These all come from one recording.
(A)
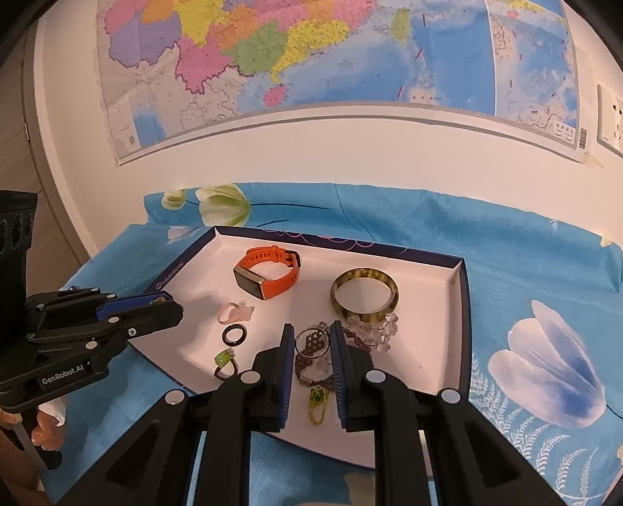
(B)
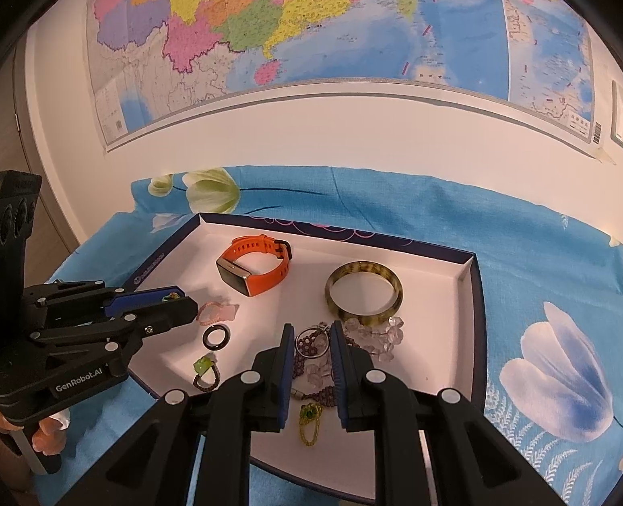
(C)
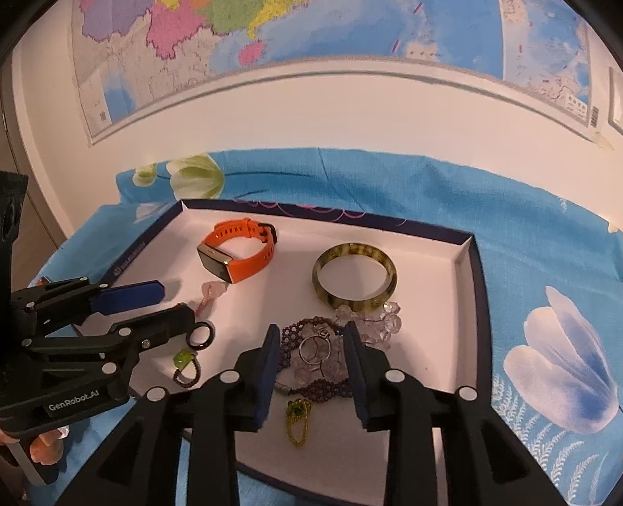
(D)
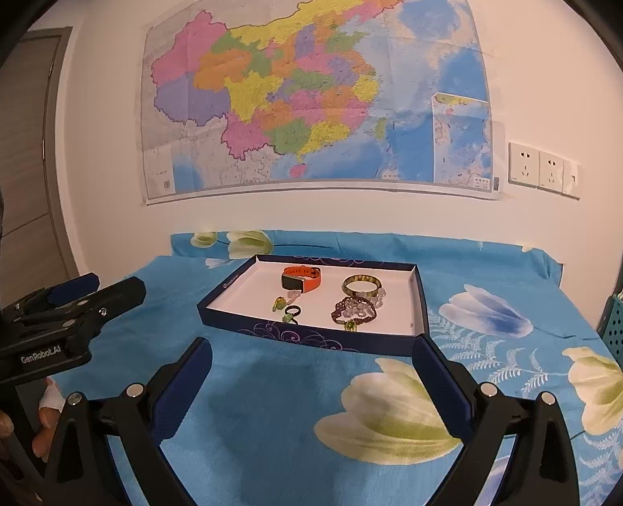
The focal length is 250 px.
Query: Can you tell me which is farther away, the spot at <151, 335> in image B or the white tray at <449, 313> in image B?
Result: the white tray at <449, 313> in image B
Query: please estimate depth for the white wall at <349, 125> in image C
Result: around 25.0 centimeters
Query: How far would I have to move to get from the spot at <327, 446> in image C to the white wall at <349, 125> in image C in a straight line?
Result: around 28.9 centimeters
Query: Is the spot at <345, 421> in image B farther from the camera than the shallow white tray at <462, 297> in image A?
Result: no
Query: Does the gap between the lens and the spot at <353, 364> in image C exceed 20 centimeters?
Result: no
